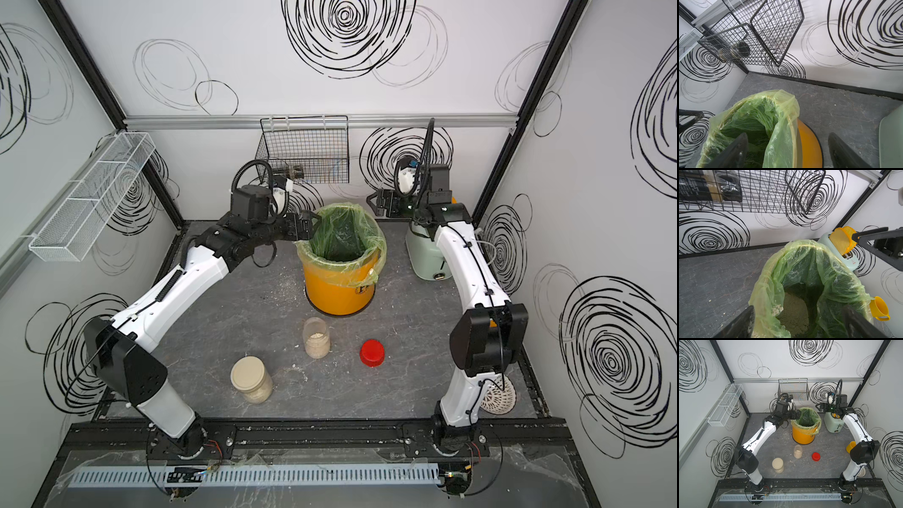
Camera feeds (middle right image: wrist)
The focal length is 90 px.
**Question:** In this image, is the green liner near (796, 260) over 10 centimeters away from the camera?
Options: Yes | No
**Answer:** Yes

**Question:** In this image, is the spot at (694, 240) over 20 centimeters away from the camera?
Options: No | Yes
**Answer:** Yes

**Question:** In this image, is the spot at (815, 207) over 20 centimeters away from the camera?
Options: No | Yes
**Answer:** Yes

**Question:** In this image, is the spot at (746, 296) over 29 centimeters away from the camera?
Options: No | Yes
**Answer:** Yes

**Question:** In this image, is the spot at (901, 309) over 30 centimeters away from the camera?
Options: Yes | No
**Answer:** Yes

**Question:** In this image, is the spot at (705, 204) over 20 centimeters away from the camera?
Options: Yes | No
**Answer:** Yes

